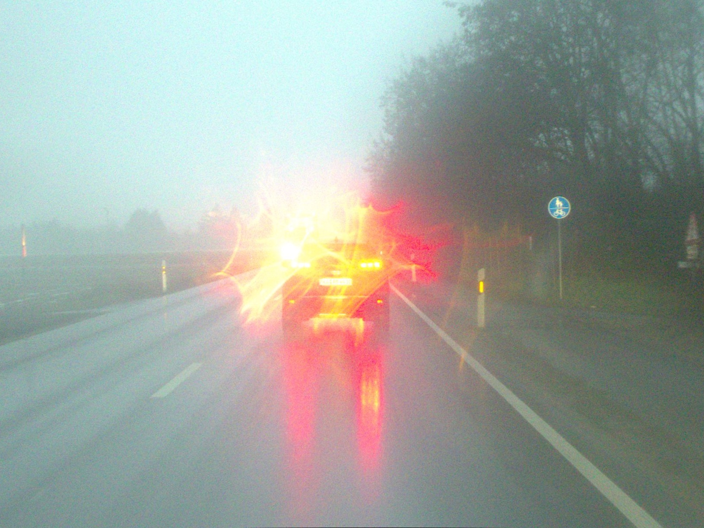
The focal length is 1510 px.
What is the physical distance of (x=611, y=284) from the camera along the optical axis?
43706 mm

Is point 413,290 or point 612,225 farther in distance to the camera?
point 612,225

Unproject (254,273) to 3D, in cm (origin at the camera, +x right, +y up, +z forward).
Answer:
(-151, -14, 2335)

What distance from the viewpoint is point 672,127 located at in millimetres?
44965

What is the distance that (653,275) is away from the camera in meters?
43.9

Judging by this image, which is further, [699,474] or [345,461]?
[345,461]

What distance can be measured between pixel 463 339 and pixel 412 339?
0.80 metres

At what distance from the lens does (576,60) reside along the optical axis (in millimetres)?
48554

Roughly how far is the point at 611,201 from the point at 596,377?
24.3 metres

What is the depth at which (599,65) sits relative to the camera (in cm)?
4797

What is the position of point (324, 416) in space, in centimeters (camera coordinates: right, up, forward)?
(-42, -234, 2330)

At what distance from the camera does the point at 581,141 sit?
41.2 m

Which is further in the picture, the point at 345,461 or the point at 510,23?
the point at 510,23

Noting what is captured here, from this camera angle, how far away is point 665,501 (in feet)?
31.1

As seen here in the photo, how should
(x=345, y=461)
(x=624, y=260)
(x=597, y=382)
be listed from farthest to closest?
(x=624, y=260), (x=345, y=461), (x=597, y=382)

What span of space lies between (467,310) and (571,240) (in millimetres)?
14626

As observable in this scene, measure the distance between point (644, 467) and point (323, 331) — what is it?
12.9 meters

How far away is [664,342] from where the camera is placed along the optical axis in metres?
25.7

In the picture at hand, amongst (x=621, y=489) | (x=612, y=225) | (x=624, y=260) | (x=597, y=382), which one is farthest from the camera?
(x=624, y=260)

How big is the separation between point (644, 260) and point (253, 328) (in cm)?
2253

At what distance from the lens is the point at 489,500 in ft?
29.0

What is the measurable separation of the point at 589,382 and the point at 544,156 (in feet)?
79.7

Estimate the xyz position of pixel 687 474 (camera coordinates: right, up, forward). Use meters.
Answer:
(2.33, -1.45, 10.44)
